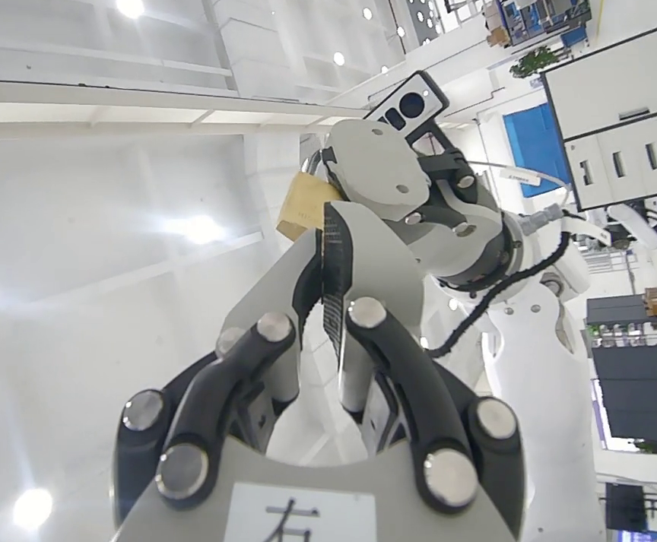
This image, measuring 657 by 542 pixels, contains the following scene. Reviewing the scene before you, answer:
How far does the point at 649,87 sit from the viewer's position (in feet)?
4.771

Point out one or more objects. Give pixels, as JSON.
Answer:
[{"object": "padlock", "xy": [306, 205]}]

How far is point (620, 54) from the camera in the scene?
1.448 meters

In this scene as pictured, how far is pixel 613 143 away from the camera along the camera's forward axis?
5.174 ft

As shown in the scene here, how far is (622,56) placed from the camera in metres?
1.453

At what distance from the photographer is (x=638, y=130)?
1.524m

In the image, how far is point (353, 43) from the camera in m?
5.775

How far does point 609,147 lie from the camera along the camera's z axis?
158.7cm
